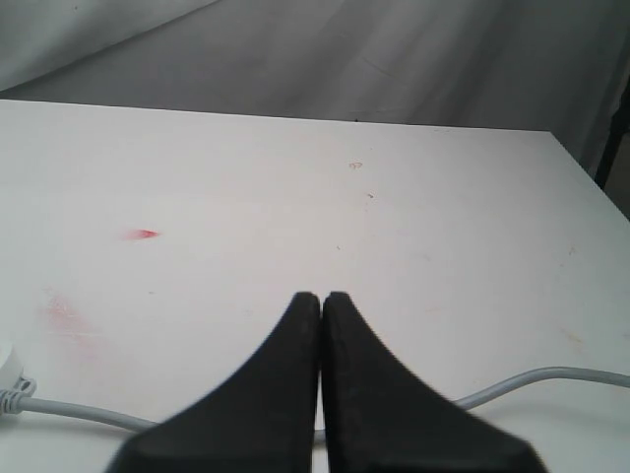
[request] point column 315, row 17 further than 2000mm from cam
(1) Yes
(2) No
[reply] 2
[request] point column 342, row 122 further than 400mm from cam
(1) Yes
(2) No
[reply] 1
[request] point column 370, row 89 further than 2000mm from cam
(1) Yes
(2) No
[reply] 2
